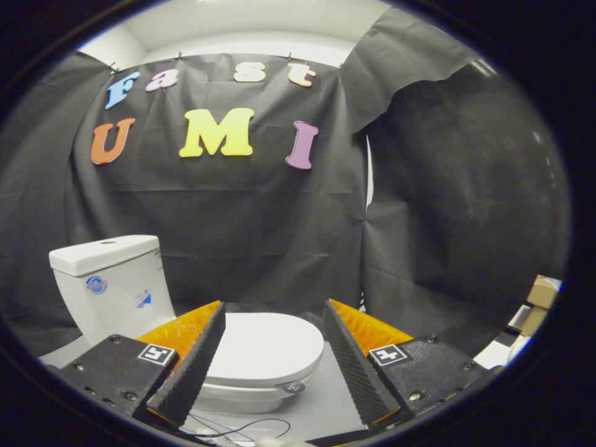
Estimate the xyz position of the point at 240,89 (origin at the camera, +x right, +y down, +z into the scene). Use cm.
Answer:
(-30.5, -89.7, 86.8)

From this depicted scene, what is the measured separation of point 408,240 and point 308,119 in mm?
889

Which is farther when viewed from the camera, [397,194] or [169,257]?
[169,257]

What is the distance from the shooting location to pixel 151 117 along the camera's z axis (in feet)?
2.415

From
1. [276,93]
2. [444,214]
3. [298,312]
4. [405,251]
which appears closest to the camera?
[444,214]

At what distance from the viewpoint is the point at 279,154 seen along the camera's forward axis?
3.255ft

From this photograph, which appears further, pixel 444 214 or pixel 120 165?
pixel 120 165

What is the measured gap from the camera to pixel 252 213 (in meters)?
1.030

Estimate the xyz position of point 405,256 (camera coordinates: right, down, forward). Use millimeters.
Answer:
(446, 152, 727)

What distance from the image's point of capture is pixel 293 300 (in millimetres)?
1184

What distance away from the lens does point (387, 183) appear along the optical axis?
843 millimetres

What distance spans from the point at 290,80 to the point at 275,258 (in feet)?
4.160

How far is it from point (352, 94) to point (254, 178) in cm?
81.6

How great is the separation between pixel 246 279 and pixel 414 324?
3.037 ft

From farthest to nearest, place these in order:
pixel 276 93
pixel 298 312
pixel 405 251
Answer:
pixel 298 312
pixel 276 93
pixel 405 251

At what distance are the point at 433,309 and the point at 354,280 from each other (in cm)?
56.2

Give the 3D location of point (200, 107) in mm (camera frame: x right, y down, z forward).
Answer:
(-515, -746, 818)

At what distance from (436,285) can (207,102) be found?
4.760ft

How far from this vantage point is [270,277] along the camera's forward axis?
3.755 feet

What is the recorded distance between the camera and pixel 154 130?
2.515 ft

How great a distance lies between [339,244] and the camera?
1096 millimetres

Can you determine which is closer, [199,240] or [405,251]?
[405,251]

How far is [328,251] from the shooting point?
3.692 ft
